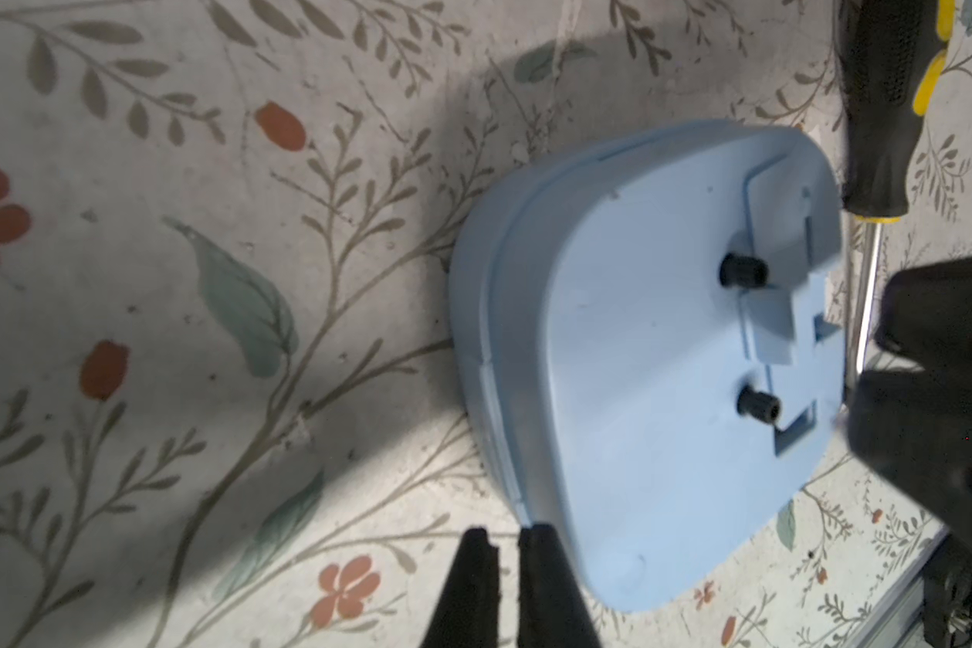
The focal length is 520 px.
1. For the flat battery cover at (785,213), what's the left/right correction for the gripper? A rough figure will do. Spell it out.
Six centimetres right.
2. Give me the depth of the flat battery cover at (785,213). A rough figure will do. Spell it out.
Ten centimetres.
